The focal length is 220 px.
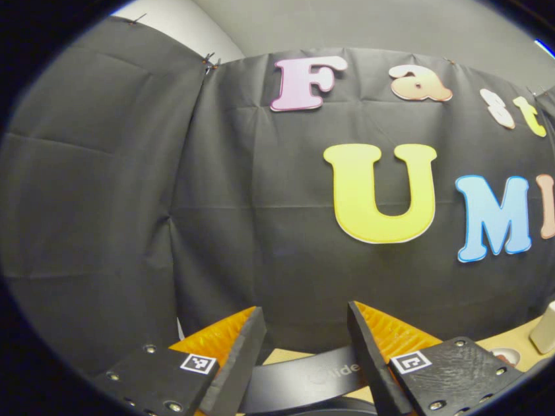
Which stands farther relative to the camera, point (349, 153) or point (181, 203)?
point (181, 203)

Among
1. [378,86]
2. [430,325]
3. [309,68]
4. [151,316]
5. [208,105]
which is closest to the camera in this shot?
[430,325]

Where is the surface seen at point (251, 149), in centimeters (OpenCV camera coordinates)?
(-9.3, -22.2, 68.6)

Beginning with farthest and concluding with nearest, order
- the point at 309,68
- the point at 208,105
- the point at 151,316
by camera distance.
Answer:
1. the point at 208,105
2. the point at 309,68
3. the point at 151,316

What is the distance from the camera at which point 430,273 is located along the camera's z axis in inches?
18.31

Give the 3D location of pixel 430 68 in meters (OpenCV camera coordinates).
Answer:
(0.637, -0.710, 0.536)

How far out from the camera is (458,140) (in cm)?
47.9

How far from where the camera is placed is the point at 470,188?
45.0 cm

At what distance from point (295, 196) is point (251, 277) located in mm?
313

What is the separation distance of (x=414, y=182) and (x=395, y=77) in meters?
0.525

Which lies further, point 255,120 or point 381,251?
point 255,120

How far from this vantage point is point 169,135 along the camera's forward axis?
0.694m

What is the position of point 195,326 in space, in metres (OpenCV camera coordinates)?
(-0.339, 0.514, 0.652)

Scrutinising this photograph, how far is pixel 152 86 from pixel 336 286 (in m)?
1.047

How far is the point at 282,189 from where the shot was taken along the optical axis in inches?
24.74

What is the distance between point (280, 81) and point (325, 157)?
459 millimetres

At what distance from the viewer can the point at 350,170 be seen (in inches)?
22.39

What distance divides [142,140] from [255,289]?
0.688m

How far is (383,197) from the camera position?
540 millimetres

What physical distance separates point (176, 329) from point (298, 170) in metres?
0.783

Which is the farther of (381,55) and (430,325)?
(381,55)

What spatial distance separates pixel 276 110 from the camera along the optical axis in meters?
0.692

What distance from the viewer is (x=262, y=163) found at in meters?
0.664
